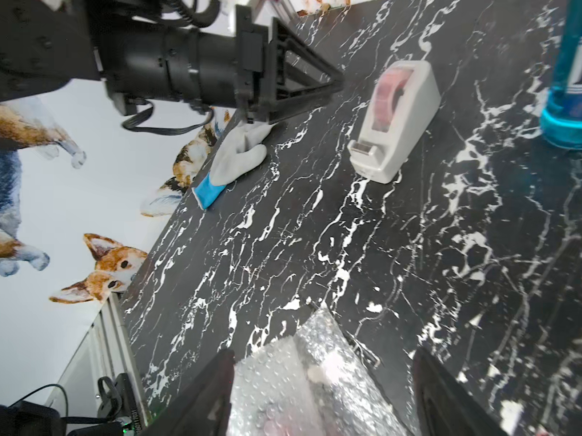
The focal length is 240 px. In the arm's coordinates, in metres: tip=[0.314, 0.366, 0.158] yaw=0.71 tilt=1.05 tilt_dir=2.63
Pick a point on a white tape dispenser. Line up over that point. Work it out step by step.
White tape dispenser: pixel (405, 103)
Going straight down, the gripper lands at: (413, 361)
Offset right in the image ≈ 0.037 m, ignoring height (the point only appears left of the landing spot because of the viewpoint)
Offset up in the image ≈ 0.216 m
Image right, in the arm's axes = (cos(yaw), sin(yaw)) = (cos(0.71), sin(0.71)) = (0.758, 0.652)
Image up, in the arm's axes = (-sin(yaw), cos(yaw)) = (-0.652, 0.758)
Move = offset right × image right + offset up × image up = 0.037 × (0.758, 0.652) + 0.216 × (-0.652, 0.758) = (-0.113, 0.188) m
Goal = tip + move = (0.314, 0.366) + (-0.113, 0.188) = (0.201, 0.554) m
Distance to move = √((-0.113)² + 0.188²) = 0.219 m
Lined up to begin with (within 0.02 m)? 0.219 ≥ 0.02, so no
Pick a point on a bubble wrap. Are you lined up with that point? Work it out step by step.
Bubble wrap: pixel (305, 389)
Going straight down, the gripper lands at: (413, 361)
Offset right in the image ≈ -0.098 m
Offset up in the image ≈ -0.023 m
Image right, in the arm's axes = (cos(yaw), sin(yaw)) = (cos(0.71), sin(0.71)) = (0.758, 0.652)
Image up, in the arm's axes = (-sin(yaw), cos(yaw)) = (-0.652, 0.758)
Move = offset right × image right + offset up × image up = -0.098 × (0.758, 0.652) + (-0.023) × (-0.652, 0.758) = (-0.059, -0.081) m
Goal = tip + move = (0.314, 0.366) + (-0.059, -0.081) = (0.255, 0.285) m
Distance to move = √((-0.059)² + (-0.081)²) = 0.100 m
Lined up (within 0.02 m)? 0.100 ≥ 0.02, so no
